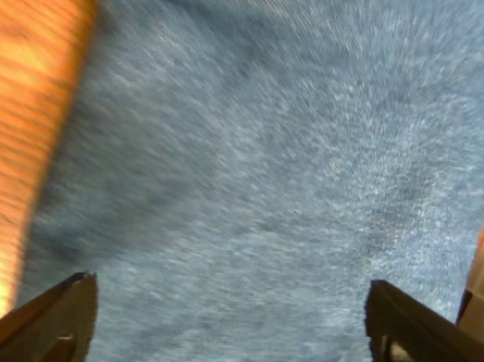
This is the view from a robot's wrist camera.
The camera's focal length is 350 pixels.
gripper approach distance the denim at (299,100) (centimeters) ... 10.3
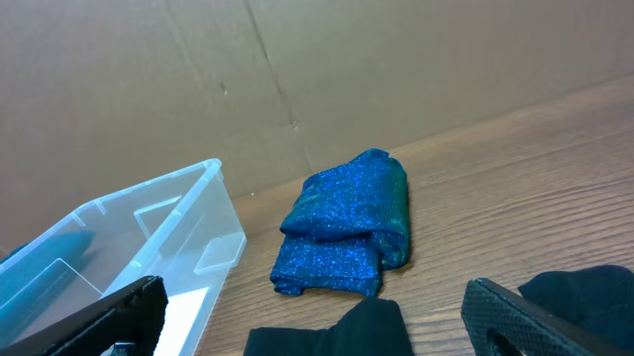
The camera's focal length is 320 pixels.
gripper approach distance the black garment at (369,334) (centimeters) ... 12.0
